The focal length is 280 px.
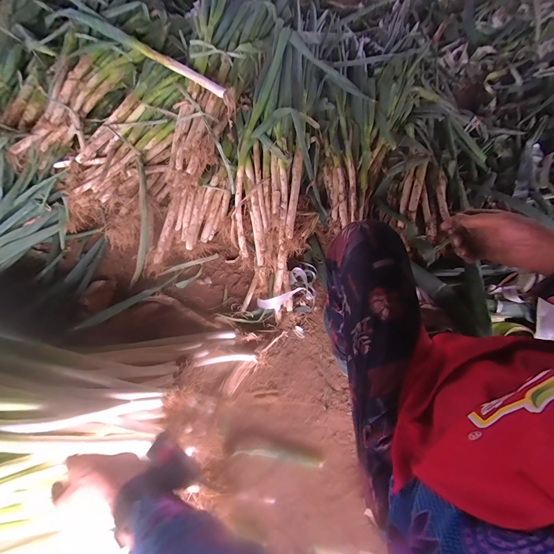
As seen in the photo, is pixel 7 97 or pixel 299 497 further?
pixel 7 97

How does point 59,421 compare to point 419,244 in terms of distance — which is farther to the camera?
point 419,244

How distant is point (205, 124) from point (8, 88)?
0.813 metres

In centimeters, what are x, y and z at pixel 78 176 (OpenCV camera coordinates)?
(-61.4, -31.2, 87.4)

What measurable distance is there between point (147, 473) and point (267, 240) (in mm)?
669

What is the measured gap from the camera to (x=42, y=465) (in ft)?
1.749

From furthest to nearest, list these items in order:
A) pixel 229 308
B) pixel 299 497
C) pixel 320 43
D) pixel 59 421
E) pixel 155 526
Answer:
pixel 320 43
pixel 229 308
pixel 299 497
pixel 59 421
pixel 155 526

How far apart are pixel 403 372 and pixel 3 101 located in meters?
1.509

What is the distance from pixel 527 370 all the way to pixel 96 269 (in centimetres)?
108.1

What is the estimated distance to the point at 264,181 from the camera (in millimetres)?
902

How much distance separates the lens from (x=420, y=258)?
911 mm

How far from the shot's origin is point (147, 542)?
0.269 metres

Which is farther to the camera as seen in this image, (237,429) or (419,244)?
(419,244)

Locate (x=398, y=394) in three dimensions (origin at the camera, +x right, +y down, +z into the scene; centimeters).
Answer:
(16.4, 15.9, 38.2)

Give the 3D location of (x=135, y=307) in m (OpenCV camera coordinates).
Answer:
(-0.427, 0.090, 0.851)

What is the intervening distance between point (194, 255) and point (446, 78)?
1.319 metres

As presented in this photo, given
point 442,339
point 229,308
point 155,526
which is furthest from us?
point 229,308

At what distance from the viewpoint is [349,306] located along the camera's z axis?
1.507 ft

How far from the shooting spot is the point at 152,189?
92.5 cm

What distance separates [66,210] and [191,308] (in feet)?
1.579

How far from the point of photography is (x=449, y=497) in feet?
0.707

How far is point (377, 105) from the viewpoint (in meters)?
1.003

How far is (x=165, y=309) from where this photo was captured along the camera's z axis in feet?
2.866
